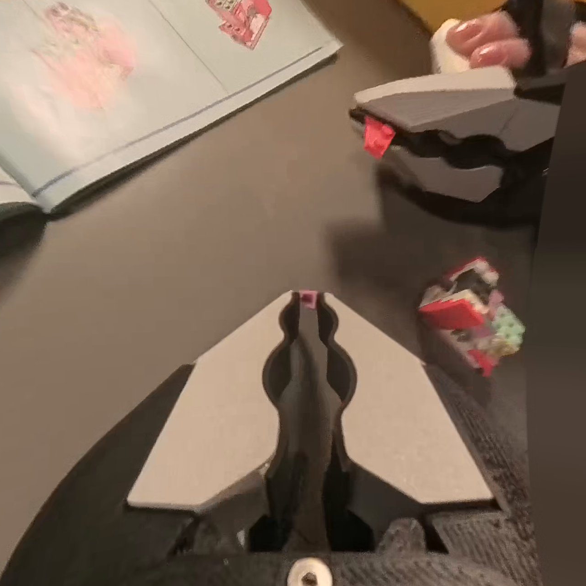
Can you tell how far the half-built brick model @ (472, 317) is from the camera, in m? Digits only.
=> 0.173
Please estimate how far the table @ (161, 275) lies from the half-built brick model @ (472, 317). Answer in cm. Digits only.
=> 14.2
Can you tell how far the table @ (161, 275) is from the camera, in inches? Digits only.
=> 5.7
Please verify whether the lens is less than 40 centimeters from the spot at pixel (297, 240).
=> Yes.
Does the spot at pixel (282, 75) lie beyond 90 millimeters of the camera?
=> Yes.
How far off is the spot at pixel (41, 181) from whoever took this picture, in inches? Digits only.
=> 5.3
